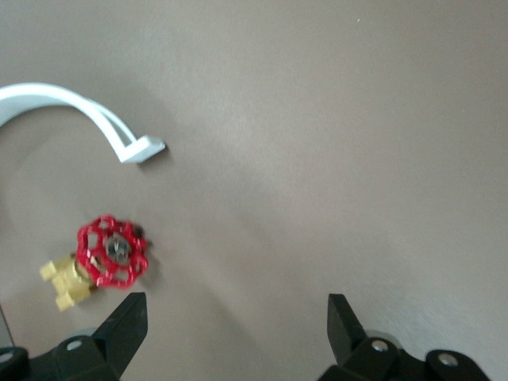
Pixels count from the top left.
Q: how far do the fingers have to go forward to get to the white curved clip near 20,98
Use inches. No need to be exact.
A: 3
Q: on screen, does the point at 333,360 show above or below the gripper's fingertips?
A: below
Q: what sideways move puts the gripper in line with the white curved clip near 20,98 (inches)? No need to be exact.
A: 6 left
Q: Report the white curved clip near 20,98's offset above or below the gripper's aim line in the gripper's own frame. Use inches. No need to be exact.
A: 5 up
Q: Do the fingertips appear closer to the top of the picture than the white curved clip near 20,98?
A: no
